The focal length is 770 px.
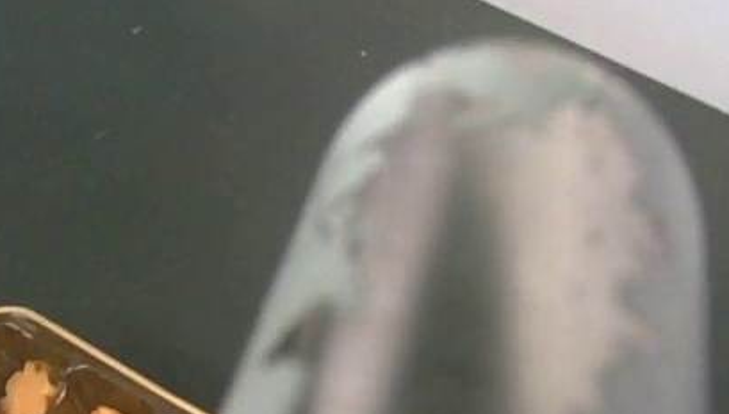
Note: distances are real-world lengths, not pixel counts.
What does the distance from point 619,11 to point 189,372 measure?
14.73 inches

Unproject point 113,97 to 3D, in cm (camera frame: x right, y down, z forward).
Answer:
(-15.3, -6.6, 49.1)

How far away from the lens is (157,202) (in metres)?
0.425

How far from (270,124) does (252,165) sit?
1.49 inches

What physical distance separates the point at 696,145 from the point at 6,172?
40.3 centimetres

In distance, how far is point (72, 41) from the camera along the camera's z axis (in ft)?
1.744

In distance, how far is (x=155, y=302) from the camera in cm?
37.7

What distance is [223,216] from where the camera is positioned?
0.419 m

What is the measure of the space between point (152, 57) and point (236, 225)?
16.5cm

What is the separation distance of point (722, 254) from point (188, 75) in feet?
1.111

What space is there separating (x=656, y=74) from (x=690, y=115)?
53mm

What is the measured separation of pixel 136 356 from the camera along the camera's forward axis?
1.164 ft

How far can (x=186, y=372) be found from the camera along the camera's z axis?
0.349 meters

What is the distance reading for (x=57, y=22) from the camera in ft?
1.796

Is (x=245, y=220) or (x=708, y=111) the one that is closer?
(x=245, y=220)

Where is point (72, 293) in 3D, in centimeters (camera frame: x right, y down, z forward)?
(-14.1, 4.3, 38.0)

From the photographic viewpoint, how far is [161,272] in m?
0.391

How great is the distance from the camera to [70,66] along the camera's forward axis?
1.680ft

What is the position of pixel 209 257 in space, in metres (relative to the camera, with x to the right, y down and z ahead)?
(-0.078, 0.027, 0.398)
